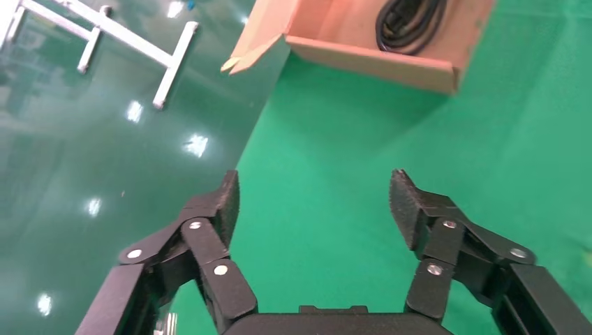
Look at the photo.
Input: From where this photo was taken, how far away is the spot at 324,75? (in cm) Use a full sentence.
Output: The spot at 324,75 appears at a camera distance of 35.7 cm.
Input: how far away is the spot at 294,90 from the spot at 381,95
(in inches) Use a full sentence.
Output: A straight line from the spot at 381,95 to the spot at 294,90 would be 4.3 in long.
